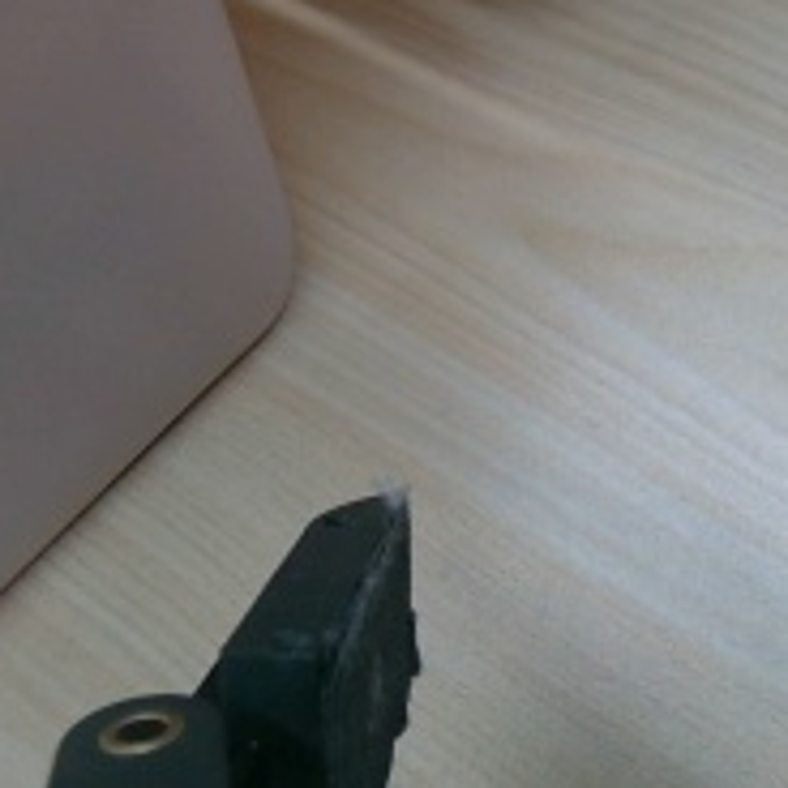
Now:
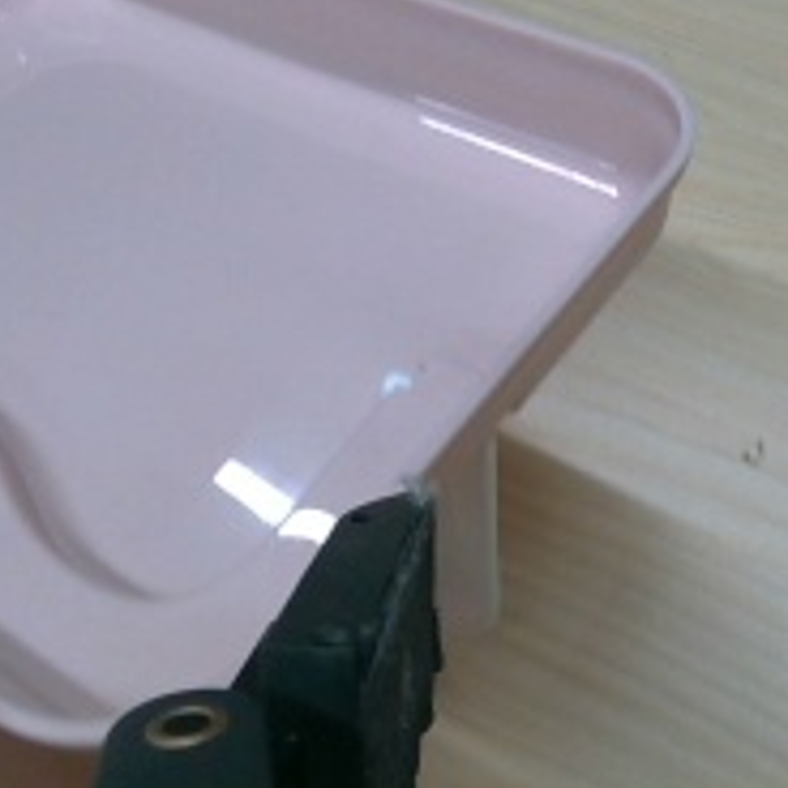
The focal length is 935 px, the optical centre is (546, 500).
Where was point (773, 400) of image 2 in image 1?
out of view
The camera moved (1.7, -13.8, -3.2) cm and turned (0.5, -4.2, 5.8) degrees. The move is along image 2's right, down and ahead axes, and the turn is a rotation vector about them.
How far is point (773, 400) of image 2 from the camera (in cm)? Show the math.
Same point in image 1: out of view, so can't triangulate
Depth ≈ 26.0 cm
